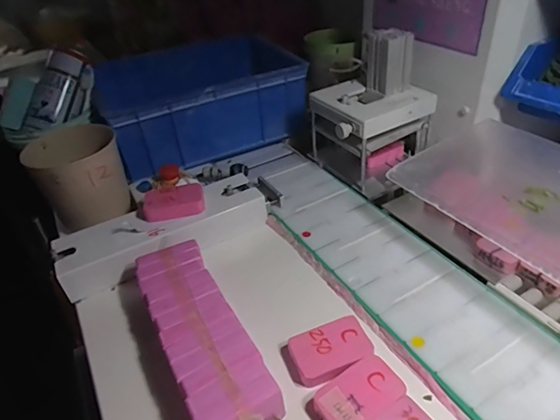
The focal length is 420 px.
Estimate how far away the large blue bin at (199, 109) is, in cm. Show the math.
Edge pixels: (98, 113), (308, 64)
Actual size ≈ 37.6 cm
Apparent size = √((308 − 98)² + (113 − 64)²) = 216 px
Distance = focal length × actual size / apparent size = 420 × 37.6 / 216 = 73.1 cm
